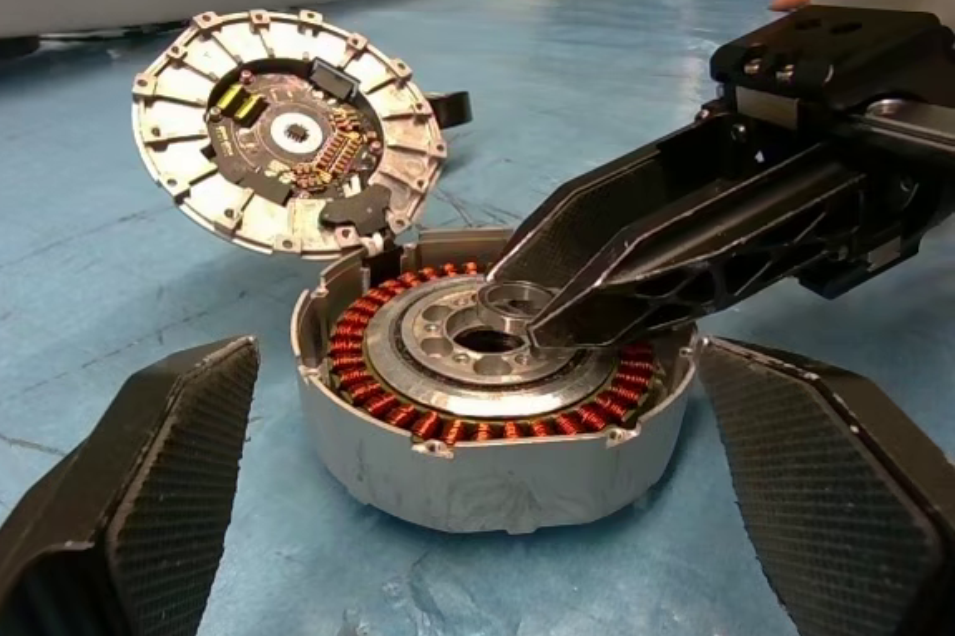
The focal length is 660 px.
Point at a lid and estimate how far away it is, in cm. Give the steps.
Location: (293, 138)
Edge pixels: (159, 59), (417, 209)
Apparent size = √((417 − 159)² + (209 − 59)²) = 298 px
Physical size ≈ 8.4 cm
Distance from the camera = focal length × physical size / apparent size = 660 × 8.4 / 298 = 18.6 cm
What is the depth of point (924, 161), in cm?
12.7
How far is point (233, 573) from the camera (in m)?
0.135
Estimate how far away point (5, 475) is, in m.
0.156
